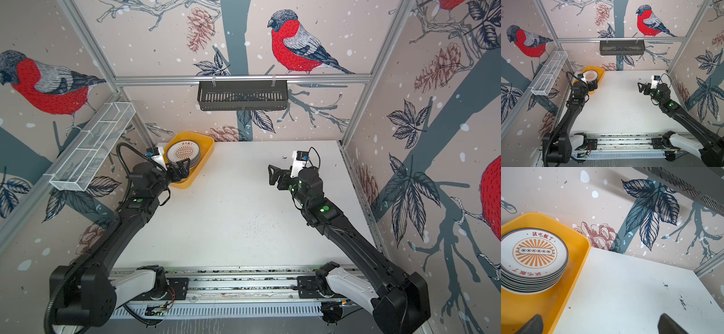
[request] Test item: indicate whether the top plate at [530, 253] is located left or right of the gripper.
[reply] Left
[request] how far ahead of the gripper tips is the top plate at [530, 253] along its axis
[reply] 240mm
